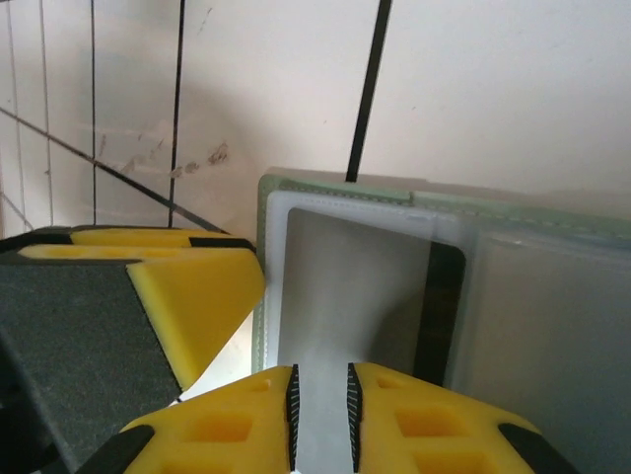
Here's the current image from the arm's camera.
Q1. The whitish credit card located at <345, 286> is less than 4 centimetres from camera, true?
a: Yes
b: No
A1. b: No

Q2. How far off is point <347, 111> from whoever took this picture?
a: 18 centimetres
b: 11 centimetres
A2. b: 11 centimetres

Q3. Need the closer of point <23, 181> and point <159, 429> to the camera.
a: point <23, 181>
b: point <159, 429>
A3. b: point <159, 429>

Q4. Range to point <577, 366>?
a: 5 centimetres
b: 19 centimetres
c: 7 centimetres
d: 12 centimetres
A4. c: 7 centimetres

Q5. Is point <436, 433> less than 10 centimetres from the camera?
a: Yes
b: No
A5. a: Yes

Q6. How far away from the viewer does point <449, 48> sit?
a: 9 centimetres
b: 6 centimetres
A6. a: 9 centimetres

